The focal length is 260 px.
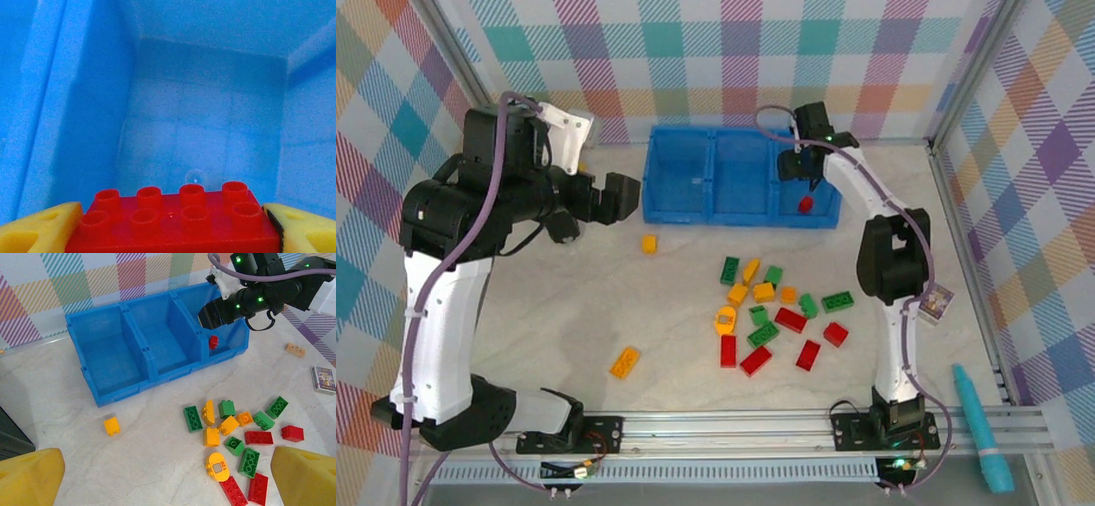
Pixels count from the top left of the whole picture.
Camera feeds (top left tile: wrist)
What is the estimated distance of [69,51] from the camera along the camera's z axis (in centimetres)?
10.4

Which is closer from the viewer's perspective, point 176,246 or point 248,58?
point 176,246

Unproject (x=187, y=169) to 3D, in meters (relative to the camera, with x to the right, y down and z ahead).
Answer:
(0.015, 0.033, 0.204)

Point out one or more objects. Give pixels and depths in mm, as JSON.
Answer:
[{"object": "red brick", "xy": [171, 228], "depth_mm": 76}]

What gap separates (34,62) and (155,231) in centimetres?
7.8

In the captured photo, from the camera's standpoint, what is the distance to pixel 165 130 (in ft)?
0.680

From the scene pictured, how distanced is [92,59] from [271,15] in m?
0.115

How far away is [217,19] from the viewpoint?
173 mm

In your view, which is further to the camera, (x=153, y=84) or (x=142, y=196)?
(x=153, y=84)

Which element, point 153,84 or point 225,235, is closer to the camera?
point 225,235

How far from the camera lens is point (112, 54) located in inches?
5.85

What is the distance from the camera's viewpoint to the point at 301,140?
17.8 centimetres

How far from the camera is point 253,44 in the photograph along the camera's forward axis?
199 millimetres

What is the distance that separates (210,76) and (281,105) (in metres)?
0.061

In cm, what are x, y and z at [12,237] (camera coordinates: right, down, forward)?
(-4.3, 3.0, 7.1)

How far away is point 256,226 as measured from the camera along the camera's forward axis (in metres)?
0.073

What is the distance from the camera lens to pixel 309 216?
7.9cm

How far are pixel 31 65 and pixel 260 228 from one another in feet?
0.324
